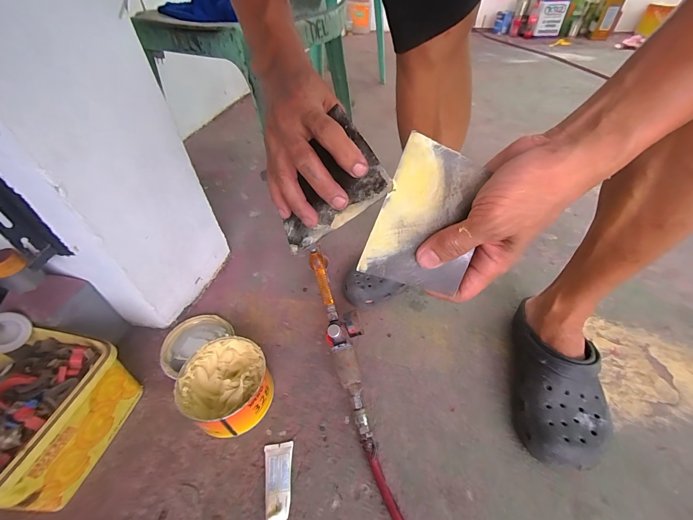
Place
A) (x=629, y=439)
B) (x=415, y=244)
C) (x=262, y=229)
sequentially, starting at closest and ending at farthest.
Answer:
1. (x=415, y=244)
2. (x=629, y=439)
3. (x=262, y=229)

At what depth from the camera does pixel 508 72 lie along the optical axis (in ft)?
5.121

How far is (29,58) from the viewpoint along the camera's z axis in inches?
12.05

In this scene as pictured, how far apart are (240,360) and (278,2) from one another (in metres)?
0.474

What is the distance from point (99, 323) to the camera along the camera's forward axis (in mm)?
522

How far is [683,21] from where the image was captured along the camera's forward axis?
17.9 cm

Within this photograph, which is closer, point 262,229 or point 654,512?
point 654,512

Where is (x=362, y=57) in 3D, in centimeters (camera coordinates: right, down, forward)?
(11.9, -145.8, 220.7)

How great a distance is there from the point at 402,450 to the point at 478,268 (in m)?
0.318

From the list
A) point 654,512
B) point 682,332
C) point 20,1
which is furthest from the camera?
point 682,332

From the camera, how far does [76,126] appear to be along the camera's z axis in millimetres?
357

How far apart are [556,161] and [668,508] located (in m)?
0.481

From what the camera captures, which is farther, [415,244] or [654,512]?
[654,512]

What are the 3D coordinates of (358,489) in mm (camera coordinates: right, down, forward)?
(16, 300, 400)

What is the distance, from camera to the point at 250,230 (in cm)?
77.8

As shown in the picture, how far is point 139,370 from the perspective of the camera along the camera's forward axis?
1.729ft

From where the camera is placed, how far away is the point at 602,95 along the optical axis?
206 mm

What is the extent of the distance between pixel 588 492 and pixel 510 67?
5.955ft

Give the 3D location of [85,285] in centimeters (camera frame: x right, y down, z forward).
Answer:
(-41.2, 4.1, 48.4)

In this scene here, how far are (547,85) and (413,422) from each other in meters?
1.788

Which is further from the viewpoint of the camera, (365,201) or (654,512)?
(654,512)

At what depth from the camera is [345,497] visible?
396mm

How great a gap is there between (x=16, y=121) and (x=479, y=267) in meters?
0.459
